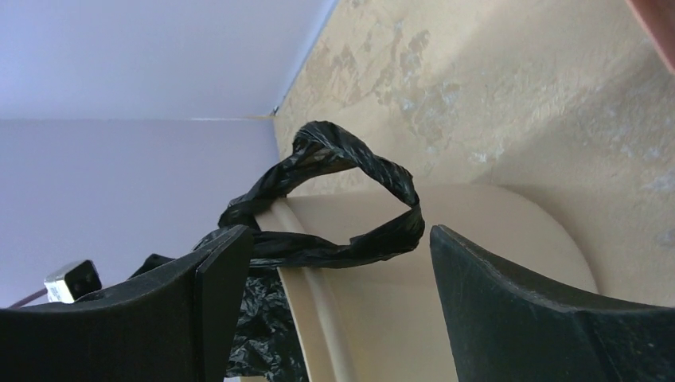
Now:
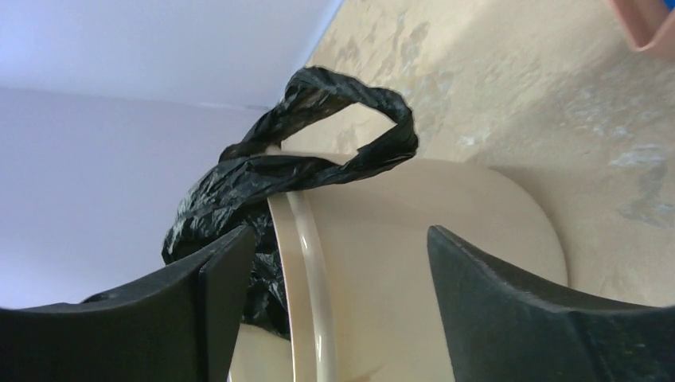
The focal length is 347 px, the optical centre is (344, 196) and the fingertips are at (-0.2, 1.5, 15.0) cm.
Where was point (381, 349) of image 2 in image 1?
out of view
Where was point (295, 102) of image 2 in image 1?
[304, 156]
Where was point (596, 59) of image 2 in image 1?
[621, 74]
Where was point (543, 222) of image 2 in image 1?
[568, 246]
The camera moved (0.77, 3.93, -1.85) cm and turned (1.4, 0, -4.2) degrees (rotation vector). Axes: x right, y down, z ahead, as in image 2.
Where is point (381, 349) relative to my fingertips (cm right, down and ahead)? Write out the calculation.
In image 1: out of view, so can't triangulate
Depth ≈ 16.9 cm
Right of the camera = (x − centre x) × depth ÷ focal length = (381 − 344) × 16.9 ÷ 347 = 1.8 cm
Down from the camera = (y − centre y) × depth ÷ focal length = (349 − 196) × 16.9 ÷ 347 = 7.5 cm
From the fingertips = (right, down, depth) − fingertips = (1.8, 7.5, 16.9) − (-0.2, 1.5, 15.0) = (2.0, 6.0, 1.9) cm
Between the fingers? no
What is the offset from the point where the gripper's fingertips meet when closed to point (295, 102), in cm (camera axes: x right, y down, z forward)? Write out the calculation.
In image 1: (304, 156)
Lens distortion: small
With the camera's turn undone = (304, 156) rotated by (-1.4, 0, 4.2) degrees = (307, 162)
Shift in y = 162 − 102 = 60 px
Pixels from centre = 162 − 196 = -34 px
Depth = (focal length × move down − pixels from centre × move ahead) ÷ shift = (347 × 3.93 − (-34) × (-1.85)) ÷ 60 = (1363.71 − 62.9) ÷ 60 = 1300.81 ÷ 60 = 21.7 cm
Right of the camera = (x − centre x) × depth ÷ focal length = (295 − 344) × 21.7 ÷ 347 = -3.1 cm
Down from the camera = (y − centre y) × depth ÷ focal length = (102 − 196) × 21.7 ÷ 347 = -5.9 cm
From the fingertips = (right, down, depth) − fingertips = (-3.1, -5.9, 21.7) − (-0.2, 1.5, 15.0) = (-2.9, -7.4, 6.7) cm
Between the fingers? no
